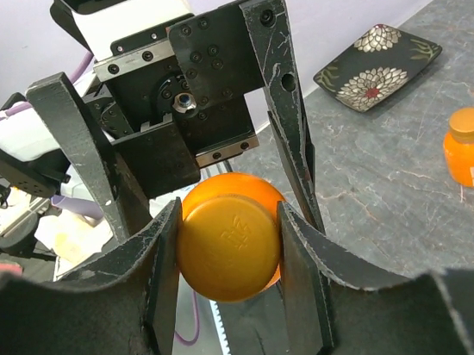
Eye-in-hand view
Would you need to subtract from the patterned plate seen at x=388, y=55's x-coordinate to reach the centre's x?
yes
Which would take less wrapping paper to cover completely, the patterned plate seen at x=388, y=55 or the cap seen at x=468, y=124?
the cap
